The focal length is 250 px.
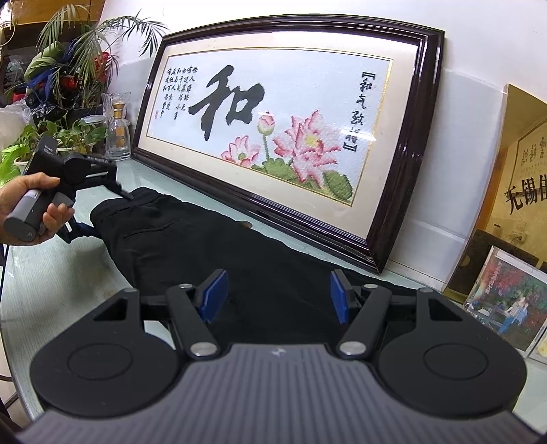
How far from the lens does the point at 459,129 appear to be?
1.174 feet

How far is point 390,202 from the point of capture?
0.403 m

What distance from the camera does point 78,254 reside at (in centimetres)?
34.1

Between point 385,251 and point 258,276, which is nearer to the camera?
point 258,276

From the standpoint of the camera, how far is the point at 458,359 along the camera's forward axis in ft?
0.143

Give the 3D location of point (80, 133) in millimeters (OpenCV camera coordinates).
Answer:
(-641, -265, 605)

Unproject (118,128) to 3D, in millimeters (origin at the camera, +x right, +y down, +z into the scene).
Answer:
(-579, -314, 748)

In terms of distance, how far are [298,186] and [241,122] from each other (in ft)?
0.696

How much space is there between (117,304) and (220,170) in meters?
0.558

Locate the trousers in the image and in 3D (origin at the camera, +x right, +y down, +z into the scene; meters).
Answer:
(212,246), at (-0.106, 0.049, 0.397)

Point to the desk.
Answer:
(51, 273)

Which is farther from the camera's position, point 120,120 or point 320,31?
point 120,120

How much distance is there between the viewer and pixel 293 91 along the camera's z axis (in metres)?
0.489

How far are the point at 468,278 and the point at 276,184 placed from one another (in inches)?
16.97

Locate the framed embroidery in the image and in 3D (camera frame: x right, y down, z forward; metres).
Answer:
(274, 120), at (-0.010, -0.205, 0.519)

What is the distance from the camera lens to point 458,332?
0.054m

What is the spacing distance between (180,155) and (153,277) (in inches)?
17.91

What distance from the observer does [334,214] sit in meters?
0.469

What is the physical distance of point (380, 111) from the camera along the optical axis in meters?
0.403

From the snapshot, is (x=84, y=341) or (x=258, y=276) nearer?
(x=84, y=341)
